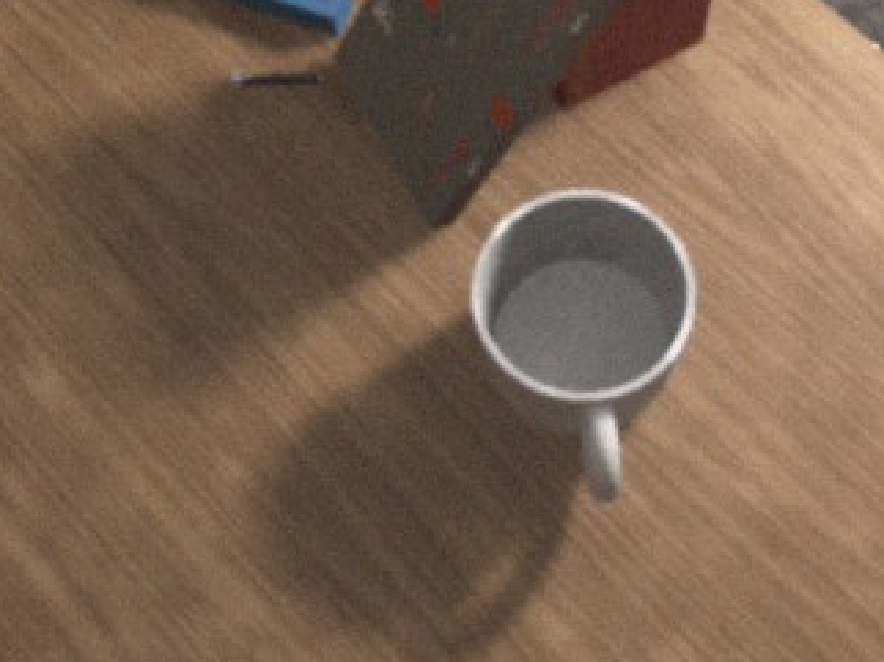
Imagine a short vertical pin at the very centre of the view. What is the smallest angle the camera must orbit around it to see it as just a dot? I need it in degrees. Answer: 19°
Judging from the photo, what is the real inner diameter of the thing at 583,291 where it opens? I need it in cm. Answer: 6.8 cm
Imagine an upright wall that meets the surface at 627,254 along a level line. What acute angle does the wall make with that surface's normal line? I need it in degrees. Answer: 86°
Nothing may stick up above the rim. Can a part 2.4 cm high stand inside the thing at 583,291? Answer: Yep
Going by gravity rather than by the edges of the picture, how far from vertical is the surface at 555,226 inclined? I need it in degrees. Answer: 2°
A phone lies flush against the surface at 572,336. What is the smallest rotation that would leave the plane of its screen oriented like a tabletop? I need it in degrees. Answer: 0°
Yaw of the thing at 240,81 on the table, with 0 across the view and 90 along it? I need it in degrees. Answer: 0°
